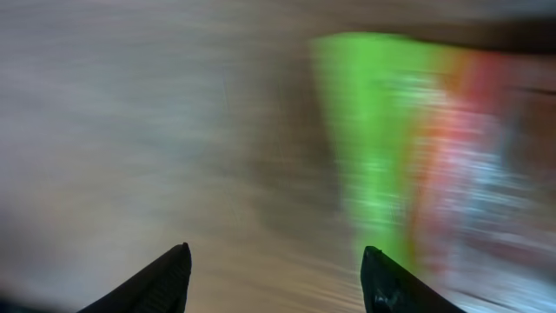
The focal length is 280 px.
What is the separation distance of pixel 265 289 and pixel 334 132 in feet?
0.372

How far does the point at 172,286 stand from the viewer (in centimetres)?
7.9

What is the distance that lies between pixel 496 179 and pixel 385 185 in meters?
0.032

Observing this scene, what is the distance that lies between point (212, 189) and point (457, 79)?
0.299 feet

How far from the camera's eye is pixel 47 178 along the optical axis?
0.134 m

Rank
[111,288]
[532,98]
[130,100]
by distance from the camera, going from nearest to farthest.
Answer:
1. [532,98]
2. [130,100]
3. [111,288]

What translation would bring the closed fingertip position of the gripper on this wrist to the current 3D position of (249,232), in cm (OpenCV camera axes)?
(-1.1, 0.0, 3.4)

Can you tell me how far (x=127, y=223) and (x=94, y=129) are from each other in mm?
60

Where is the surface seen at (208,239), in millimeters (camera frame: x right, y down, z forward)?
(-33, 42, 140)

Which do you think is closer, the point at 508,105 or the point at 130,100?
the point at 508,105

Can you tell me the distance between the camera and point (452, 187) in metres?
0.091

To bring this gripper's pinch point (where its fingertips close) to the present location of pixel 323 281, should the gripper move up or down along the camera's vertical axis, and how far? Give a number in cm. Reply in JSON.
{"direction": "down", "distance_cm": 2.9}

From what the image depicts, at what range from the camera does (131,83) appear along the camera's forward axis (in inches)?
3.58

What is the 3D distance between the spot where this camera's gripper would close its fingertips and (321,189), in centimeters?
3.0

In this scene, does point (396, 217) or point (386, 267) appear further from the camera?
point (396, 217)

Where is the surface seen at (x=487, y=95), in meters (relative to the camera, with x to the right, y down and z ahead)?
(0.054, -0.016, 0.071)

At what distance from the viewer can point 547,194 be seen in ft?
0.282

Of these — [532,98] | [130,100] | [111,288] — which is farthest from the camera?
[111,288]

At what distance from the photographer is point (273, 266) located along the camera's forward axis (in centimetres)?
14.3

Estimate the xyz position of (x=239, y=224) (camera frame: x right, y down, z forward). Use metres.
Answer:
(-0.016, 0.031, 0.127)

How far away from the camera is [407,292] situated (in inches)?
2.48

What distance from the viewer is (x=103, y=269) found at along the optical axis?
189 mm

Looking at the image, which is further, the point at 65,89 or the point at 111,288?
the point at 111,288

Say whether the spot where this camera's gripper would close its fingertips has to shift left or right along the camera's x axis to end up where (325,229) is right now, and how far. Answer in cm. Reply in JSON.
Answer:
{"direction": "right", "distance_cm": 2.1}

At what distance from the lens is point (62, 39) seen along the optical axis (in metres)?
0.086

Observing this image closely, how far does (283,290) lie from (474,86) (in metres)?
0.135

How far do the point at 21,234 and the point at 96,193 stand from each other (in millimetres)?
97
